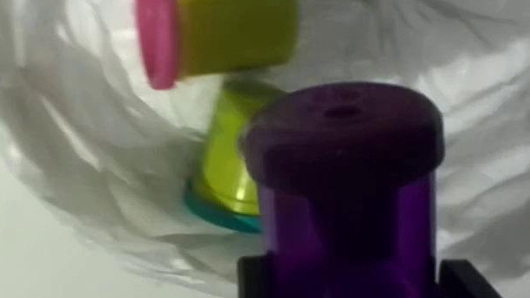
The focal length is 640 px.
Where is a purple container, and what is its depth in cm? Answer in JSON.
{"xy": [345, 223], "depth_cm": 14.5}
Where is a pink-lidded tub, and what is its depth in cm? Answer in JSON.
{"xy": [235, 22], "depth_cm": 22.9}
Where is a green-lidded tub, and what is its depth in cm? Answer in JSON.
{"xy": [229, 163], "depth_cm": 25.4}
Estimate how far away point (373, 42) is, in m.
0.279
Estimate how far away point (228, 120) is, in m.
0.252
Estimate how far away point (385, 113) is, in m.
0.149
